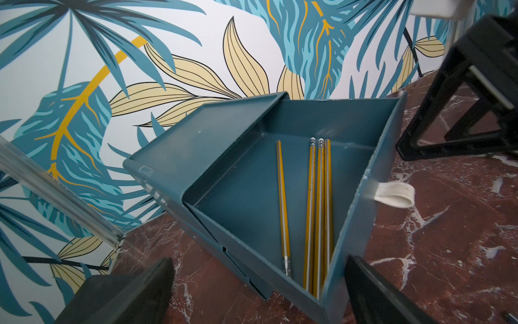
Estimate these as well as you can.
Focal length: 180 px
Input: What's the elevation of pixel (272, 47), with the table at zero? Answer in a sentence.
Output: Its height is 0.251m.
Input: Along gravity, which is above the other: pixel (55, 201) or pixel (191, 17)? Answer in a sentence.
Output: Pixel (191, 17) is higher.
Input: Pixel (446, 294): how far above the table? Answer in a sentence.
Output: It's 0.000m up.
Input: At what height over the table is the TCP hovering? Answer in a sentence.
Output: I'd estimate 0.217m.
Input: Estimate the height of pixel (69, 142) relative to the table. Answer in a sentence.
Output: Its height is 0.265m.
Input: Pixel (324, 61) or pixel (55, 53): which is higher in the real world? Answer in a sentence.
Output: It's pixel (55, 53).
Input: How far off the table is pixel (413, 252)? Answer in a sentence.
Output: Its height is 0.000m.
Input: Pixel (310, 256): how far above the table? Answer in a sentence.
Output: It's 0.152m up.
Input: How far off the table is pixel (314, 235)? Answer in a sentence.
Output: Its height is 0.152m.
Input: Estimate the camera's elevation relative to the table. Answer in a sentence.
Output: It's 0.307m up.
